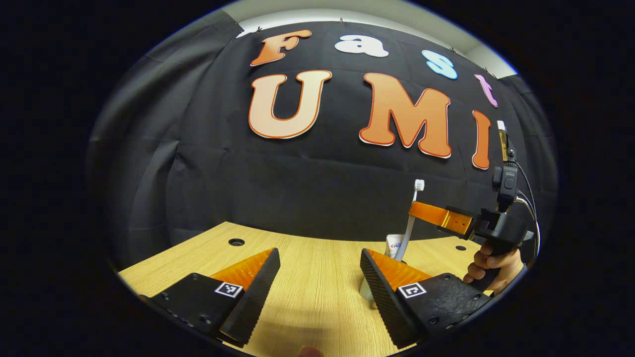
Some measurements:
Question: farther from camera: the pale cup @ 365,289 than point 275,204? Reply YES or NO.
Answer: NO

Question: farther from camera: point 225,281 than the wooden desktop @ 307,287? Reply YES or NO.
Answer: NO

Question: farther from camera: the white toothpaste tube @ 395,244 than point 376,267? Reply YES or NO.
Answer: YES

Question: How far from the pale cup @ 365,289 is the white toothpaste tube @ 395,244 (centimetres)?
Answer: roughly 14.4 cm

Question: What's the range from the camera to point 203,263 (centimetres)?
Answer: roughly 31.6 cm

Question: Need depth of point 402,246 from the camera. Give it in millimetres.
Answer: roughly 263 mm

